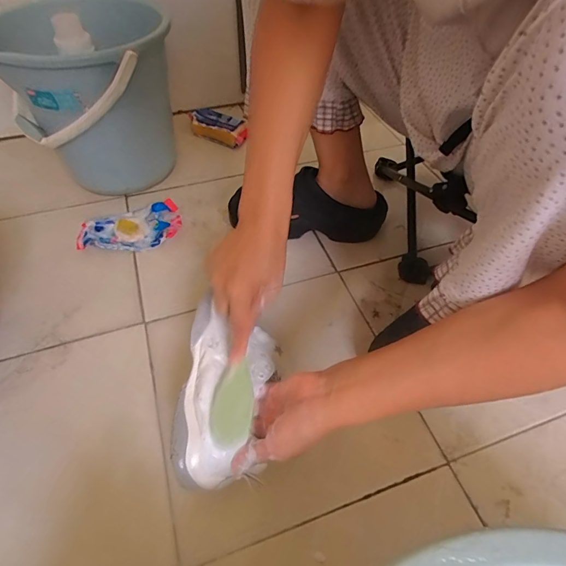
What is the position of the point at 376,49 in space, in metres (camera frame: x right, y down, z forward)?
(0.110, -0.275, 0.448)

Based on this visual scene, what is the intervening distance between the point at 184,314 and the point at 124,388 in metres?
0.125

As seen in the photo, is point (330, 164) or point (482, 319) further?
point (330, 164)

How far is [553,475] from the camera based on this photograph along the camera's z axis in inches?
16.66

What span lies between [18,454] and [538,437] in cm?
60.4

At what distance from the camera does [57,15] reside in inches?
23.60

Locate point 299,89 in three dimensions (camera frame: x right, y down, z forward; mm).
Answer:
(16, -187, 367)

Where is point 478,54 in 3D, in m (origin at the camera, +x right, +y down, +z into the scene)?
(0.186, -0.217, 0.360)

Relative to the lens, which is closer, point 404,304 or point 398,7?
point 398,7

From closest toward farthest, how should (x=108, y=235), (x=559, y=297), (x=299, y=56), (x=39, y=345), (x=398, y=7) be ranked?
(x=559, y=297) → (x=299, y=56) → (x=398, y=7) → (x=39, y=345) → (x=108, y=235)

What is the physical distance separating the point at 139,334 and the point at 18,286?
22.3 cm

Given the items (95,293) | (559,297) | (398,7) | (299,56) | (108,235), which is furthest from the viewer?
(108,235)

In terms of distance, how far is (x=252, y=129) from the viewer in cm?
38.3

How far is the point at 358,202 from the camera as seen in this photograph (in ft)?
1.990

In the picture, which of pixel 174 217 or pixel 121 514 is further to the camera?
pixel 174 217

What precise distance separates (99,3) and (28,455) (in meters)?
0.686

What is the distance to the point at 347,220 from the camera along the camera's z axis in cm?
64.4

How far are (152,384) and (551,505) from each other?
0.472 meters

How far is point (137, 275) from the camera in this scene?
0.590m

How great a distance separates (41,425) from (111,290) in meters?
0.204

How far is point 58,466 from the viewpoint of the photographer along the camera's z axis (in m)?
0.423

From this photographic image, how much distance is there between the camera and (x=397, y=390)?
1.024 ft

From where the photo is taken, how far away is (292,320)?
543mm
